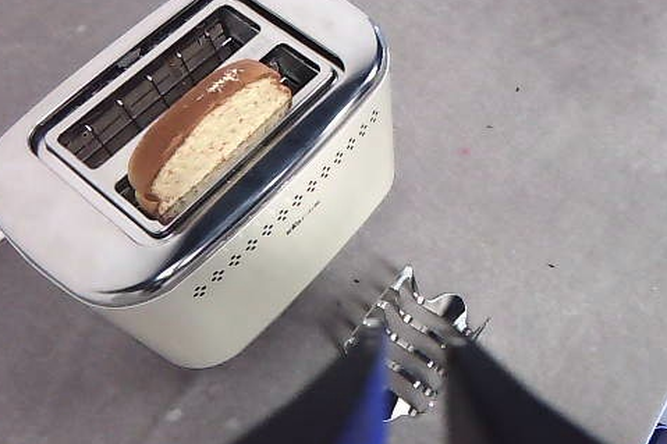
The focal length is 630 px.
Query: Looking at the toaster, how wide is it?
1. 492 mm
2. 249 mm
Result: 2
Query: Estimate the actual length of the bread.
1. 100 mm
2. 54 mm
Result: 1
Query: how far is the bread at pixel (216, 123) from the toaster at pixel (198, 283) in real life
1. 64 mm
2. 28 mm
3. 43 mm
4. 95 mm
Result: 4
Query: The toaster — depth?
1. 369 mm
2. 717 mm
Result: 1
